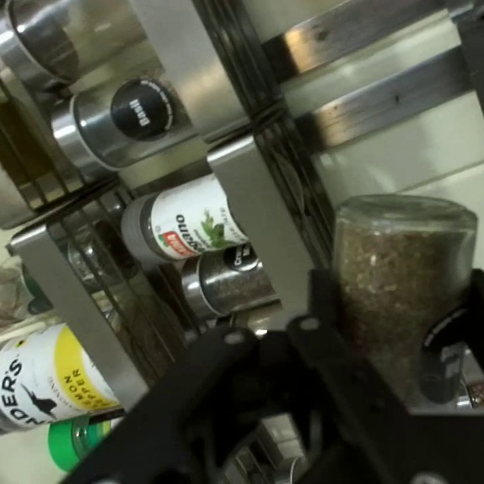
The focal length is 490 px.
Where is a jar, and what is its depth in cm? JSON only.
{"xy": [399, 269], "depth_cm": 13.2}
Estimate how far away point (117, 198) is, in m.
0.320
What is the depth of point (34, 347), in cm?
31.8
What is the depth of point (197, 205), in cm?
26.8
